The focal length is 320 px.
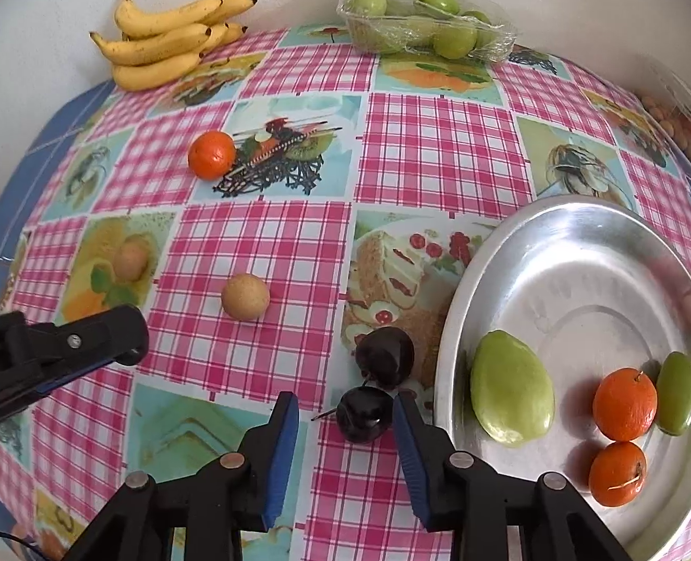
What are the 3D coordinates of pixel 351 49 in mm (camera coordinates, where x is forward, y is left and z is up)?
(294, -7, 265)

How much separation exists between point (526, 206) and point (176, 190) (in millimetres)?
244

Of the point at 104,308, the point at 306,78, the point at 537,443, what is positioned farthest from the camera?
the point at 306,78

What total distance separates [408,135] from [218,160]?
0.452ft

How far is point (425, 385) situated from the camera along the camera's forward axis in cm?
15.1

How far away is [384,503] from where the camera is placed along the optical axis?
0.420 feet

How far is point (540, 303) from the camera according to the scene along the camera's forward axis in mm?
161

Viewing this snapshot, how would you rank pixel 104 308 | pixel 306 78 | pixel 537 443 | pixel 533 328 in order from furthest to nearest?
pixel 306 78 → pixel 104 308 → pixel 533 328 → pixel 537 443

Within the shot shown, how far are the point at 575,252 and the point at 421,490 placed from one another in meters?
0.18

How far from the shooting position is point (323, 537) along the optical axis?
4.80 inches

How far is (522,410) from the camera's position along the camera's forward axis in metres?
0.11

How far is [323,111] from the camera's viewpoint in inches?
9.46

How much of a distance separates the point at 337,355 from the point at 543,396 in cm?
10.4

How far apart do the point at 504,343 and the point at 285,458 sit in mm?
104

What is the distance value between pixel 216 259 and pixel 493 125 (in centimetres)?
23.5

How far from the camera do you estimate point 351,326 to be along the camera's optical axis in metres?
0.17

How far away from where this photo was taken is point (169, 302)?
0.603 feet

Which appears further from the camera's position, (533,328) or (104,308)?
(104,308)

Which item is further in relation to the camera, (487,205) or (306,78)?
(306,78)

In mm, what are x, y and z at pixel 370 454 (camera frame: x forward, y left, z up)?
(139, -13, -85)

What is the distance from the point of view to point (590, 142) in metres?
0.21

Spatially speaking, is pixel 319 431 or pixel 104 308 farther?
pixel 104 308

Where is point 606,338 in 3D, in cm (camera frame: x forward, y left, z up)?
(14.9, -16.4, -3.0)
